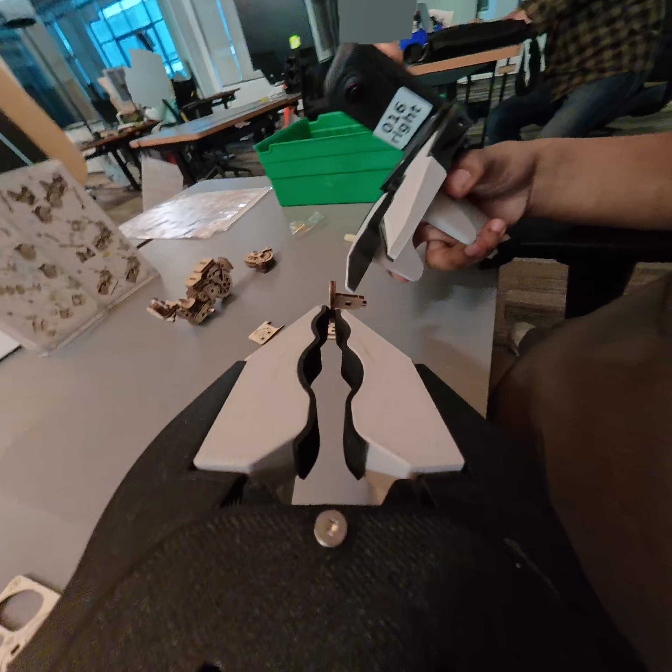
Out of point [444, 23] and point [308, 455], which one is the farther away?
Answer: Point [444, 23].
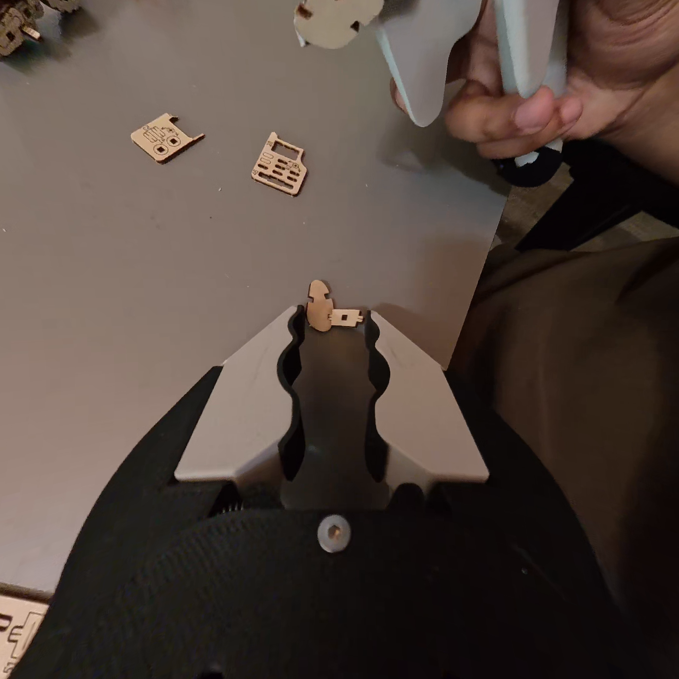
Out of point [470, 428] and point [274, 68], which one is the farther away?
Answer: Point [274, 68].
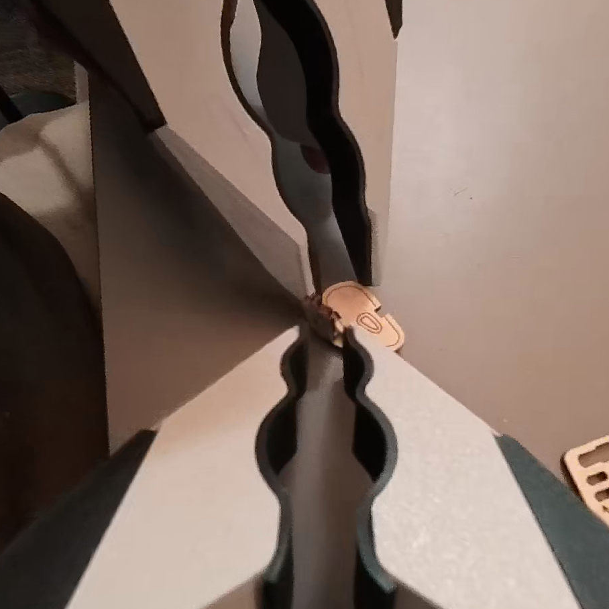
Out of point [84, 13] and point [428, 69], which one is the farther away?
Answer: Point [428, 69].
